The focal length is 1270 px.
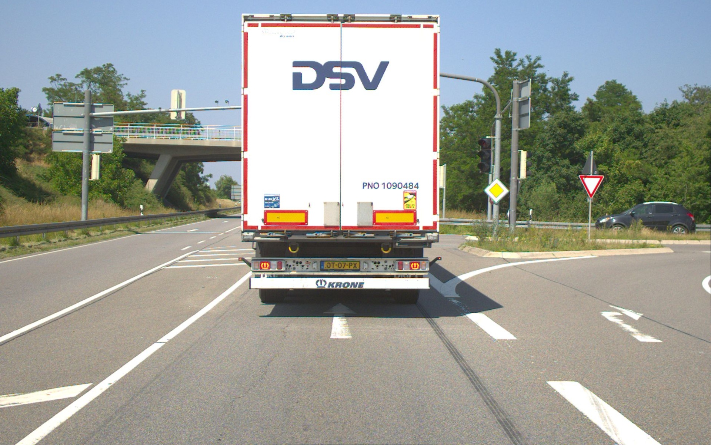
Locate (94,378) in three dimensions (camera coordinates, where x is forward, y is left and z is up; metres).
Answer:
(10.54, 2.14, -1.32)

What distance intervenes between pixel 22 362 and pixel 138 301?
6.97 meters

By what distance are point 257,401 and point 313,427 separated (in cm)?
118

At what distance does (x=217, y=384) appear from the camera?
10202mm

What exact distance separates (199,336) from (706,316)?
7.46 metres

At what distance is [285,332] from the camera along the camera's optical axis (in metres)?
14.3

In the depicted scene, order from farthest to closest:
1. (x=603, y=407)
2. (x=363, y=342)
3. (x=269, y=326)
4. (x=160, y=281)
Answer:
(x=160, y=281) > (x=269, y=326) > (x=363, y=342) > (x=603, y=407)

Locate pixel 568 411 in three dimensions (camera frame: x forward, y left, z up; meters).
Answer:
(9.15, -1.56, -1.38)

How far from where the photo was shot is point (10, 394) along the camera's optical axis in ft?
31.6

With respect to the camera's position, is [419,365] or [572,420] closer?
[572,420]

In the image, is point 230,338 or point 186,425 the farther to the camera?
point 230,338

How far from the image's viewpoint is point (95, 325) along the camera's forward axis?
586 inches

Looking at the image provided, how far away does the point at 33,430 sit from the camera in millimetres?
8143

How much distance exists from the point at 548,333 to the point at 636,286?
9279 mm

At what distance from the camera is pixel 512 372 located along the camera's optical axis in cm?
1116

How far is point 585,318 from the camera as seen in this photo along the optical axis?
16.5 m

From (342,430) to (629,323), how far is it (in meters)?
8.37

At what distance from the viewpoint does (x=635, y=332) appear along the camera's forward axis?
1476 cm

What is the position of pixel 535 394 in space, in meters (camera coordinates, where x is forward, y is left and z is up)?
(9.92, -1.42, -1.37)

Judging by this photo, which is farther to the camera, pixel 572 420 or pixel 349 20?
pixel 349 20

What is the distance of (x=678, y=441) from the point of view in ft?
26.4

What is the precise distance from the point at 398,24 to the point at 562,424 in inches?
336

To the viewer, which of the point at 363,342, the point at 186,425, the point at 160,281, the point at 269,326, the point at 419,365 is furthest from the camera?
the point at 160,281
